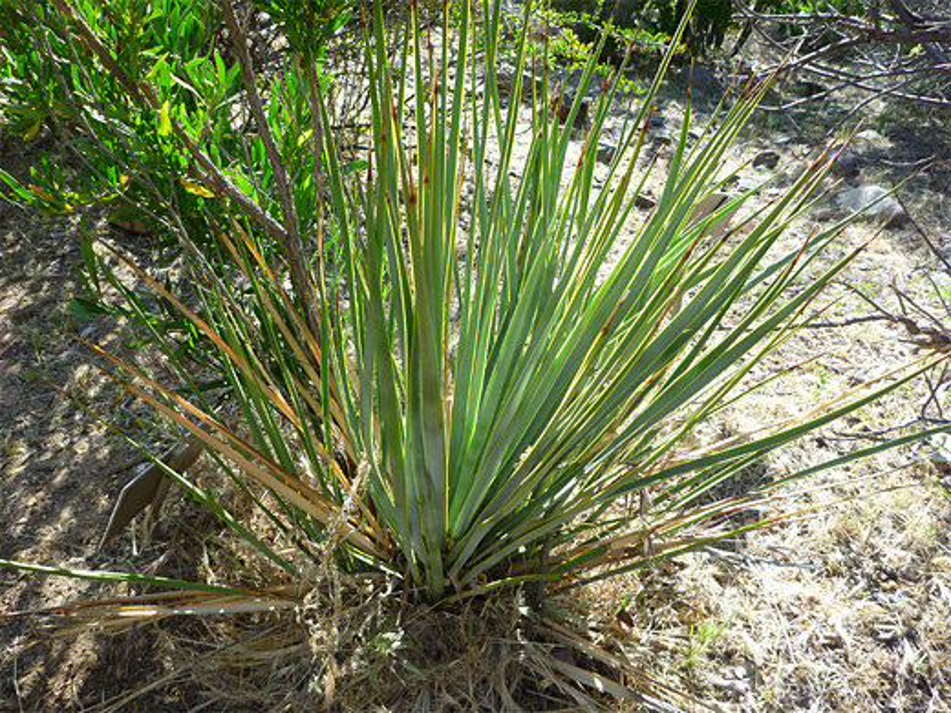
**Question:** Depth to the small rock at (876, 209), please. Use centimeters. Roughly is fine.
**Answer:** 278 centimeters

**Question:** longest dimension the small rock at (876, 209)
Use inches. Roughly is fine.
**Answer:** 7 inches

